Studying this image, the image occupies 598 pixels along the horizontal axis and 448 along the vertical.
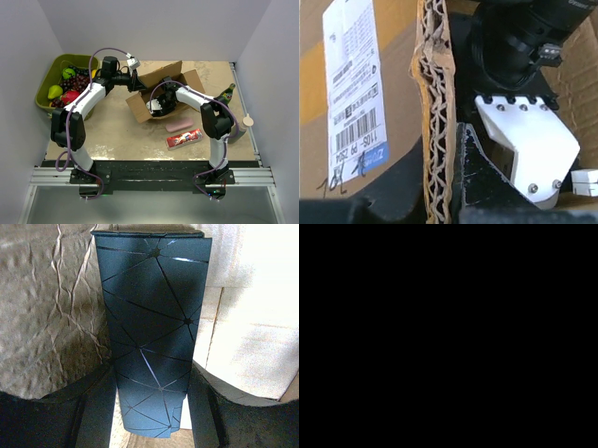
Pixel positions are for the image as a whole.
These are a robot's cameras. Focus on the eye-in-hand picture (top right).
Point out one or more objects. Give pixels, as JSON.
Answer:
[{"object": "white shipping label", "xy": [356, 66]}]

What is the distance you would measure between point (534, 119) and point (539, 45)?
4.9 centimetres

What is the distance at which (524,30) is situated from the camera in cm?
21.6

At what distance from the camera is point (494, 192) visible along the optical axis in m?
0.082

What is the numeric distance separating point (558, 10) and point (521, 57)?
38mm

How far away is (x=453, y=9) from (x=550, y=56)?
0.104 m

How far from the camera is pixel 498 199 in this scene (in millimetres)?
77

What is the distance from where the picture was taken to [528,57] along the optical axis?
226 mm

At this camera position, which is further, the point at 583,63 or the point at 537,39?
the point at 583,63

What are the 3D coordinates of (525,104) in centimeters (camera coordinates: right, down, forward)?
(5.2, -0.5, 24.6)

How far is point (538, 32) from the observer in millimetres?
216

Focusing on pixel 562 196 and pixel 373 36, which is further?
pixel 562 196

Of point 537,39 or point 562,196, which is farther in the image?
point 562,196

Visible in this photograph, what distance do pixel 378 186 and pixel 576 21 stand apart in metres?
0.168

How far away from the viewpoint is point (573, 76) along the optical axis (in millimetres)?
298

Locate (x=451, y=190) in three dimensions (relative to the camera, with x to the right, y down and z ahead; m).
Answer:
(0.001, 0.017, 0.084)

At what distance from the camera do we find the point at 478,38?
0.238 m

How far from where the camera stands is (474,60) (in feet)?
0.784
